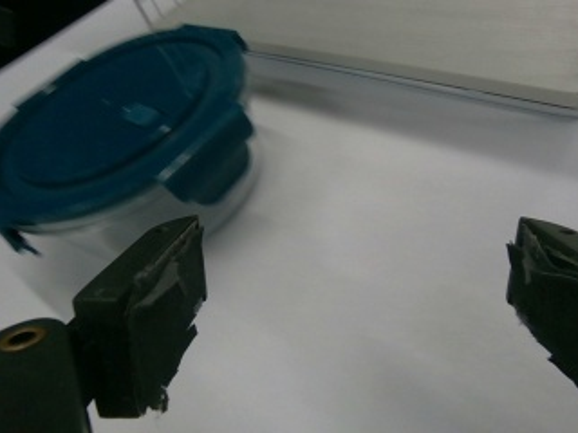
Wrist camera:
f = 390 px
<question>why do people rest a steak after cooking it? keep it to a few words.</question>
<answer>so it keeps its juices</answer>
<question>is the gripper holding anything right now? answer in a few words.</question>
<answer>no, nothing between its fingers</answer>
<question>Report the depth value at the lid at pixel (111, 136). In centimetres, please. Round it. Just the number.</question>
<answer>19</answer>
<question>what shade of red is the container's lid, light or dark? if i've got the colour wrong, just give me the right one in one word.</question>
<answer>blue</answer>
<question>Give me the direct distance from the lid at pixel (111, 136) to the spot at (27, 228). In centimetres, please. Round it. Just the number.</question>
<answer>5</answer>
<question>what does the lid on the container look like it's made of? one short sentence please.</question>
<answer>it looks like it's made of plastic.</answer>
